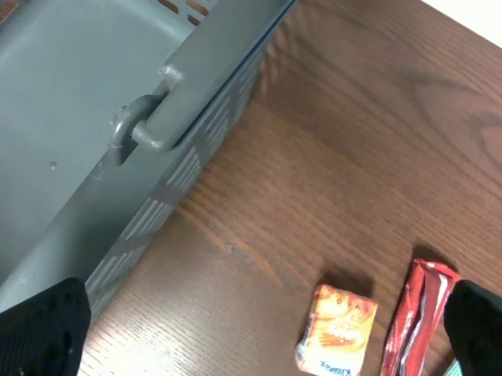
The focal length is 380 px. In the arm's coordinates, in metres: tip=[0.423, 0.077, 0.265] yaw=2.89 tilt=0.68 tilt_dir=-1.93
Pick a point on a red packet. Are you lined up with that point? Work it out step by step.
Red packet: at (432, 279)
Where the gripper would land, going straight down: (237, 265)
Offset right in the image ≈ 0.180 m
Offset up in the image ≈ -0.010 m
Image right, in the arm's axes = (cos(yaw), sin(yaw)) = (cos(2.89), sin(2.89)) = (-0.969, 0.249)
Image up, in the arm's axes = (-sin(yaw), cos(yaw)) = (-0.249, -0.969)
Move = offset right × image right + offset up × image up = 0.180 × (-0.969, 0.249) + (-0.010) × (-0.249, -0.969) = (-0.172, 0.055) m
Goal = tip + move = (0.423, 0.077) + (-0.172, 0.055) = (0.251, 0.132) m
Length of the move = √((-0.172)² + 0.055²) = 0.181 m
Lined up (within 0.02 m)? 0.181 ≥ 0.02, so no
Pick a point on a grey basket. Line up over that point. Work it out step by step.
Grey basket: at (43, 176)
Where the gripper would land, going straight down: (237, 265)
Offset right in the image ≈ -0.168 m
Offset up in the image ≈ 0.074 m
Image right, in the arm's axes = (cos(yaw), sin(yaw)) = (cos(2.89), sin(2.89)) = (-0.969, 0.249)
Image up, in the arm's axes = (-sin(yaw), cos(yaw)) = (-0.249, -0.969)
Move = offset right × image right + offset up × image up = -0.168 × (-0.969, 0.249) + 0.074 × (-0.249, -0.969) = (0.144, -0.114) m
Goal = tip + move = (0.423, 0.077) + (0.144, -0.114) = (0.567, -0.037) m
Length of the move = √(0.144² + (-0.114)²) = 0.184 m
Lined up before moving (within 0.02 m)? 0.184 ≥ 0.02, so no
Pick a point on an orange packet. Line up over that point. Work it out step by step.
Orange packet: at (332, 346)
Where the gripper would land, going straight down: (237, 265)
Offset right in the image ≈ 0.082 m
Offset up in the image ≈ -0.067 m
Image right, in the arm's axes = (cos(yaw), sin(yaw)) = (cos(2.89), sin(2.89)) = (-0.969, 0.249)
Image up, in the arm's axes = (-sin(yaw), cos(yaw)) = (-0.249, -0.969)
Move = offset right × image right + offset up × image up = 0.082 × (-0.969, 0.249) + (-0.067) × (-0.249, -0.969) = (-0.063, 0.085) m
Goal = tip + move = (0.423, 0.077) + (-0.063, 0.085) = (0.360, 0.162) m
Length of the move = √((-0.063)² + 0.085²) = 0.106 m
Lined up before moving (within 0.02 m)? 0.106 ≥ 0.02, so no
